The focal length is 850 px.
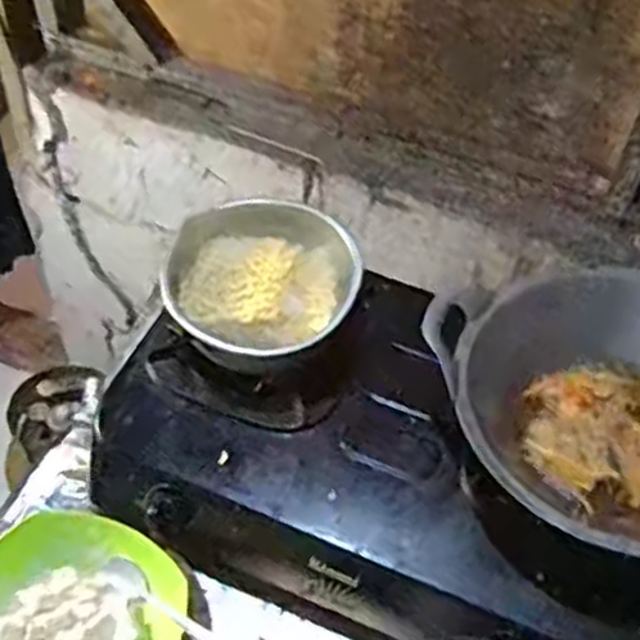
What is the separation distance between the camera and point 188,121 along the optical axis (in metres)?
1.21

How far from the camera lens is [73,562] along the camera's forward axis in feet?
2.75

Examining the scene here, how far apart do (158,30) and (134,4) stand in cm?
4.5

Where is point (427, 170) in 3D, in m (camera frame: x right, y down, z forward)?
(0.133, -0.183, 1.074)

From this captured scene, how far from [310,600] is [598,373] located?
14.42 inches

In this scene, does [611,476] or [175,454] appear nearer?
[611,476]

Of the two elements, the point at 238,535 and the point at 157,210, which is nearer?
the point at 238,535

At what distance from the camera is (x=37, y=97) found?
1259 mm

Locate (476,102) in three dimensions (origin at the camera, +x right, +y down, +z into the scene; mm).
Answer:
(184, -254, 1031)

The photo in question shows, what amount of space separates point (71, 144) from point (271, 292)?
22.94 inches

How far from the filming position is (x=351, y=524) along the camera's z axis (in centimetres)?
79.2

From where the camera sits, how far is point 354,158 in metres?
1.11

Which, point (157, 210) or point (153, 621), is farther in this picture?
point (157, 210)

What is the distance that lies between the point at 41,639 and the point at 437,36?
778 mm

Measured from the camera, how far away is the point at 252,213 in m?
0.92

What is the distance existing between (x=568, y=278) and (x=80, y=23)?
81.8 cm

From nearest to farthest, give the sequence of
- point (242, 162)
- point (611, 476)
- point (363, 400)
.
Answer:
point (611, 476)
point (363, 400)
point (242, 162)

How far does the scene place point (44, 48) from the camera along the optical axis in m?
1.30

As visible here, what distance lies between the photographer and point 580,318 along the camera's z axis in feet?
2.81

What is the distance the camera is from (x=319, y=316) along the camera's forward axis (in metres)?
0.85

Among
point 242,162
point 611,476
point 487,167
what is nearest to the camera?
point 611,476

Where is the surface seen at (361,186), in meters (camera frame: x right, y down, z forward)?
(0.054, -0.167, 1.107)

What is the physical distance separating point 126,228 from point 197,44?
32.7 cm
